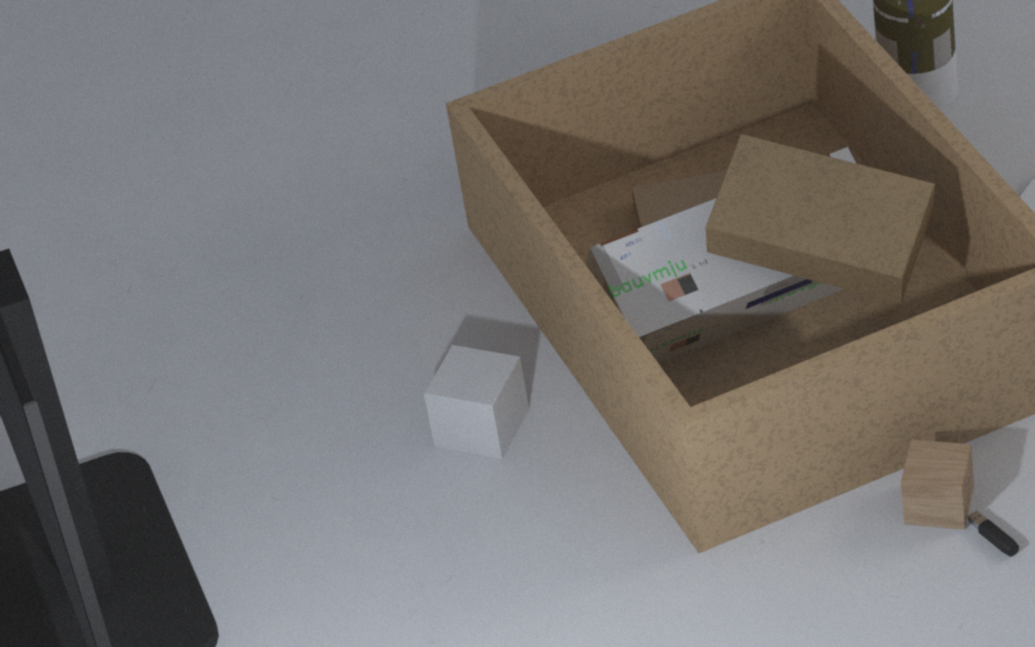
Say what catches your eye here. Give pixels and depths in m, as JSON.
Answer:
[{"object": "plug", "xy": [994, 534], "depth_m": 2.315}, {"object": "box", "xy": [820, 218], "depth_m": 2.411}]

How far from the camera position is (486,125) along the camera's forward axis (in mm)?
2569

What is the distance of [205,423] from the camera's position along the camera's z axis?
2.511 metres

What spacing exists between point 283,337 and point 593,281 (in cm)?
29.2

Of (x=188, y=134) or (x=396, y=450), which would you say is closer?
(x=396, y=450)

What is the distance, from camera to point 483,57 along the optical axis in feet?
9.156

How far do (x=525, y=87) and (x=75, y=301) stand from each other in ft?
1.251

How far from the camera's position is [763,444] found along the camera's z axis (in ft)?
7.590

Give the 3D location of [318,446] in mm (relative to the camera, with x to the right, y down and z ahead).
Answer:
(-141, 87, 2478)

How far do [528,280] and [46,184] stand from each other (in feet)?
1.466

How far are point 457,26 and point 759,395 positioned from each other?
64.9 centimetres

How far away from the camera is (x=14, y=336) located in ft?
7.274

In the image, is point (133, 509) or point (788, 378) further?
point (133, 509)

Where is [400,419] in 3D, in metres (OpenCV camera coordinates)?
(-0.084, 0.069, 2.487)

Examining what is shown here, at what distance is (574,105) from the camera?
8.504ft

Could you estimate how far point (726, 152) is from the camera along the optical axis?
2658mm

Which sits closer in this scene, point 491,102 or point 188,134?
point 491,102

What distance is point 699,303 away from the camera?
2.431 metres
